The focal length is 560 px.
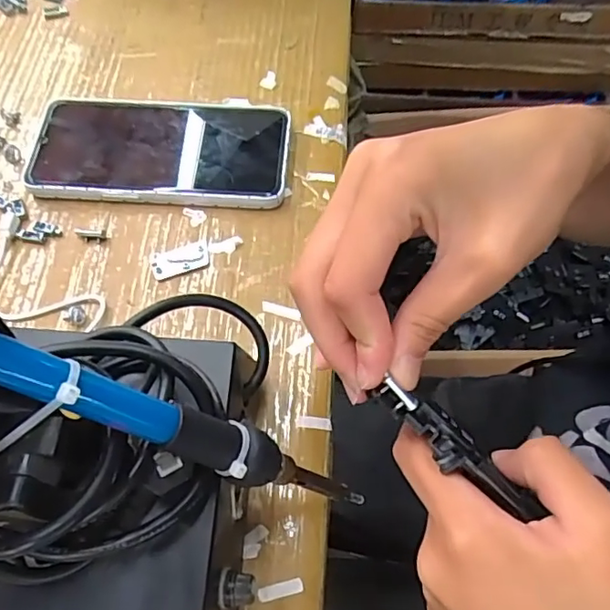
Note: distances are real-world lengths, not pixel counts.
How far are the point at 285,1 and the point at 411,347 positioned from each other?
1.197 feet

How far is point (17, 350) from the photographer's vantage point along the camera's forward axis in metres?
0.154

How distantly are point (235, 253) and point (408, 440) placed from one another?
0.174 meters

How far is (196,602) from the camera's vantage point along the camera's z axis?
201 millimetres

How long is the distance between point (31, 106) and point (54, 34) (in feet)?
0.248

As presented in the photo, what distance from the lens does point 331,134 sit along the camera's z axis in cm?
38.9

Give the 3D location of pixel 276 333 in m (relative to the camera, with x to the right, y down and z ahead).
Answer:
(-0.016, 0.016, 0.313)

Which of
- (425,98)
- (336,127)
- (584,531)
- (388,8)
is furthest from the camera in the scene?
(425,98)

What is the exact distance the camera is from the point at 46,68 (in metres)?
0.421

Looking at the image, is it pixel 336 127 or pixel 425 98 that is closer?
pixel 336 127

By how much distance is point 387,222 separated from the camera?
0.176m

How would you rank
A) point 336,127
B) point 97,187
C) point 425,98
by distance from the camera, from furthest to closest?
point 425,98 > point 336,127 > point 97,187

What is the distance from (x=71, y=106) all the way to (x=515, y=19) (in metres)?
0.748

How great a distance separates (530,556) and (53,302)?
275 mm

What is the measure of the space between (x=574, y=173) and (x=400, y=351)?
8.2 cm

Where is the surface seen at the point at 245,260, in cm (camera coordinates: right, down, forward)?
(-3.6, -2.6, 33.5)

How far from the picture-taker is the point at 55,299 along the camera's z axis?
322 mm

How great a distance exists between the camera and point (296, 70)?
419 millimetres

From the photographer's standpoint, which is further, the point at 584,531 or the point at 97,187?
the point at 97,187

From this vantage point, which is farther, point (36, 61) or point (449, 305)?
point (36, 61)

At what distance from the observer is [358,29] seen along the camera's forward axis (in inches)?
35.07

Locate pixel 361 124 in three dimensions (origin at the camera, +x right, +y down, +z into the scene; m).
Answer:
(0.090, -0.289, 0.933)

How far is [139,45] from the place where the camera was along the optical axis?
1.405ft
